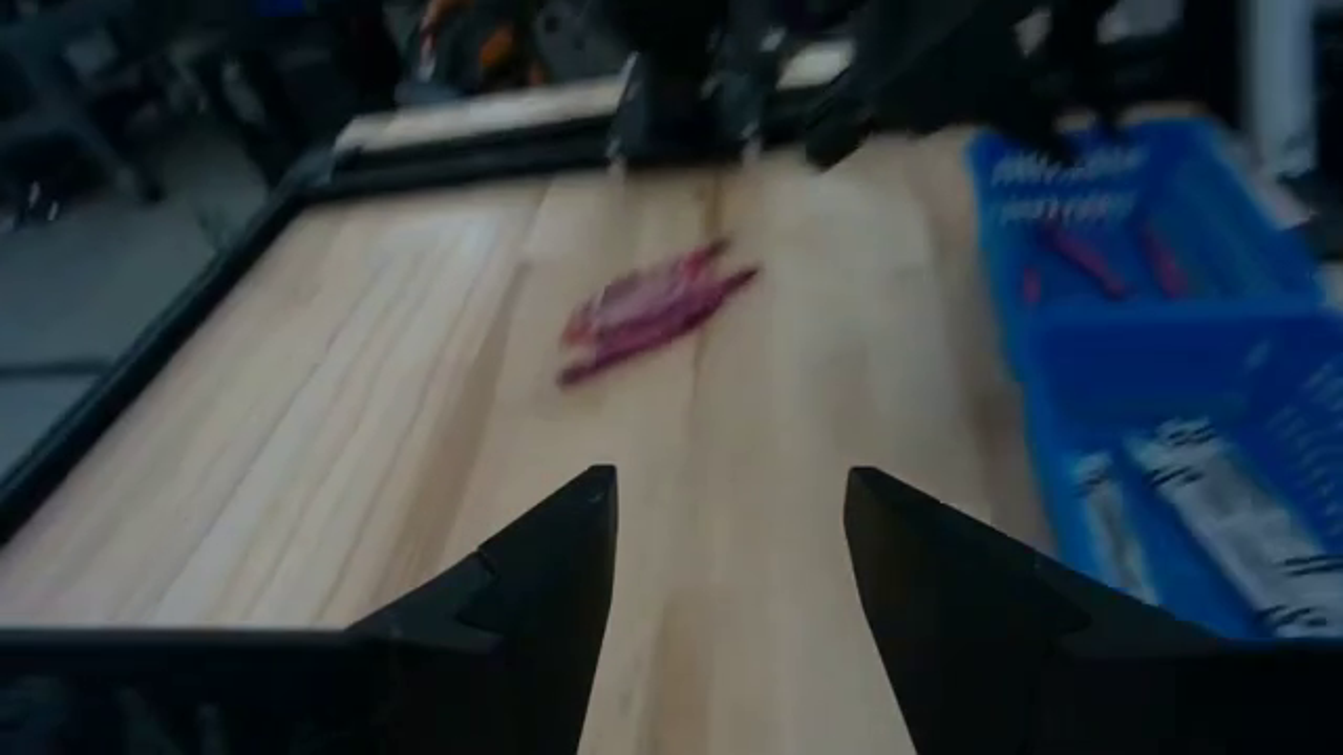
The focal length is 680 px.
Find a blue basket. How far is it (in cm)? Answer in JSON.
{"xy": [1155, 206], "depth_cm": 37.1}
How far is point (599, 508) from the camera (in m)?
0.087
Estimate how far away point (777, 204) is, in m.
0.476
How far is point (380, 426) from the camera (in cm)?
39.0
